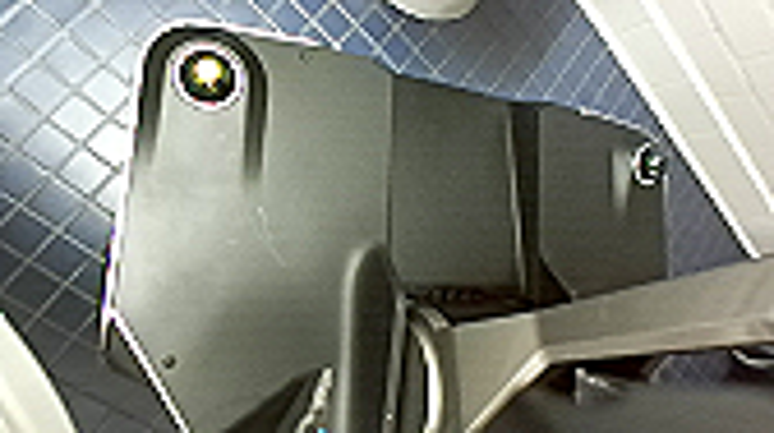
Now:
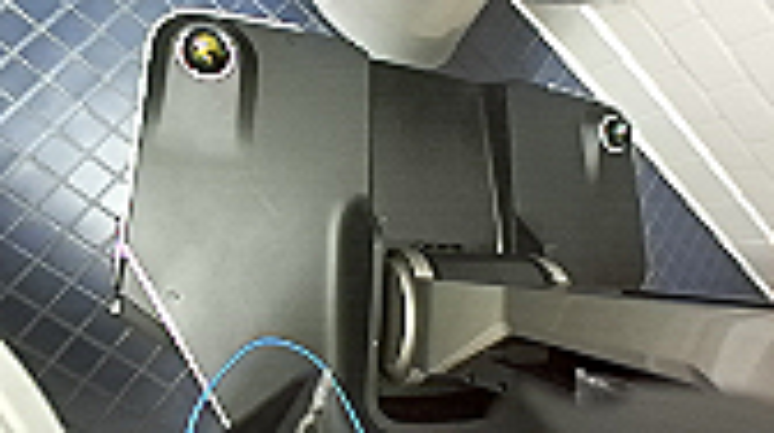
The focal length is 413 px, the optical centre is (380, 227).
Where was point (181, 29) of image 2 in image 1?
[178, 51]
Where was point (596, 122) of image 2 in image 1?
[630, 151]
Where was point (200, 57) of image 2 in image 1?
[200, 84]
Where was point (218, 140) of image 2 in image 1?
[221, 181]
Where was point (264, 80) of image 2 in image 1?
[274, 107]
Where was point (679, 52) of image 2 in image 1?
[711, 61]
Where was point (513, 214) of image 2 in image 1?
[536, 255]
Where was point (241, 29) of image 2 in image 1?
[249, 44]
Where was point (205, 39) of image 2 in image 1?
[205, 62]
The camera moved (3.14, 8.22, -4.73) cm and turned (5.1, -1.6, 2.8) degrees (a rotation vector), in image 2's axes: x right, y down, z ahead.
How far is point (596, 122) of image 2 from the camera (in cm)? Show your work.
Match in image 1: (630, 151)
Lens distortion: small
Corrected for the turn = (630, 151) rotated by (-5.1, 1.6, -2.8) degrees = (639, 175)
Shift in y = 175 - 122 = 53 px
Pixels from centre = 175 - 227 = -52 px
Depth = (focal length * move down - pixels from centre * move ahead) / shift = (413 * 8.22 - (-52) * (-4.73)) / 53 = (3394.86 - 245.96) / 53 = 3148.9 / 53 = 59.4 cm
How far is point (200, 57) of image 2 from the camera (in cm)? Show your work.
Match in image 1: (200, 84)
Lens distortion: small
Corrected for the turn = (200, 84) rotated by (-5.1, 1.6, -2.8) degrees = (212, 134)
Shift in y = 134 - 57 = 77 px
Pixels from centre = 134 - 227 = -93 px
Depth = (focal length * move down - pixels from centre * move ahead) / shift = (413 * 8.22 - (-93) * (-4.73)) / 77 = (3394.86 - 439.89) / 77 = 2954.97 / 77 = 38.4 cm
